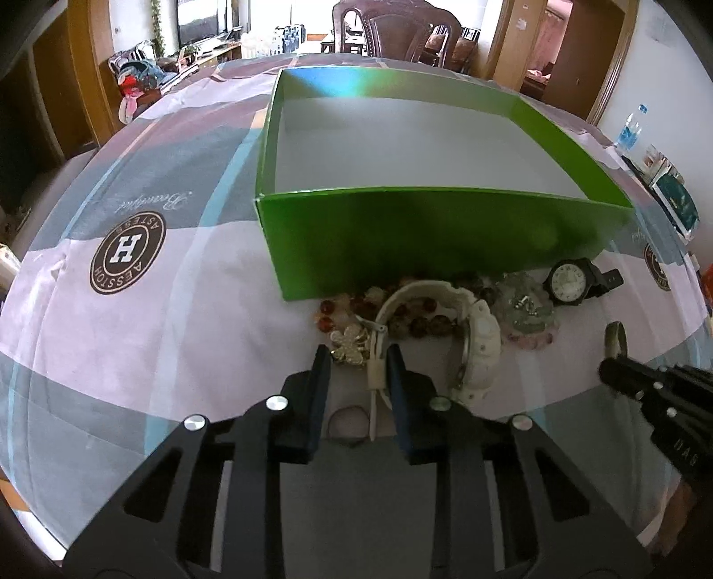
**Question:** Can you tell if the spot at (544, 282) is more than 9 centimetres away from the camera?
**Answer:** Yes.

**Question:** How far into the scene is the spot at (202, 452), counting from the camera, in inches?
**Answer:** 2.2 inches.

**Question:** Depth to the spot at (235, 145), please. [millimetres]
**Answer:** 235 millimetres.

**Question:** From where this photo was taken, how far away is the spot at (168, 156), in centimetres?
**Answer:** 22.7 centimetres.

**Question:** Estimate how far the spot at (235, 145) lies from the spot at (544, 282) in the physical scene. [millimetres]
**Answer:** 306 millimetres.

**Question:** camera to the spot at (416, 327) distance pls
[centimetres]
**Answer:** 13.8 centimetres.

